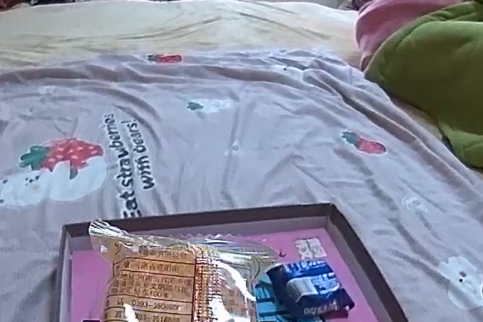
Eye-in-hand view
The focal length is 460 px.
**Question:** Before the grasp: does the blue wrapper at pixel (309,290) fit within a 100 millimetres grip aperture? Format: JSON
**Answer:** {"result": true}

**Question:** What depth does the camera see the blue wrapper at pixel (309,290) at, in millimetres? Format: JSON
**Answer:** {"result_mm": 403}

